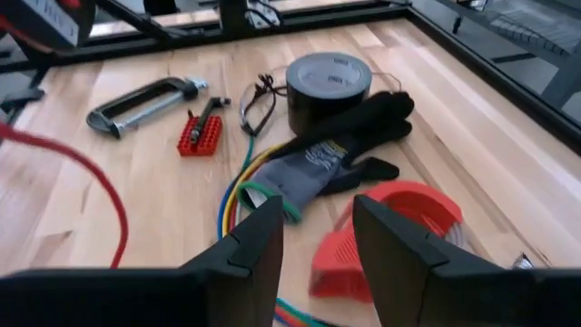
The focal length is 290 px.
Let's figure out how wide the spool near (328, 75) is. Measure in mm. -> 110 millimeters.
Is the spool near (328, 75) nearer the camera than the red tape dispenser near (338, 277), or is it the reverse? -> The red tape dispenser.
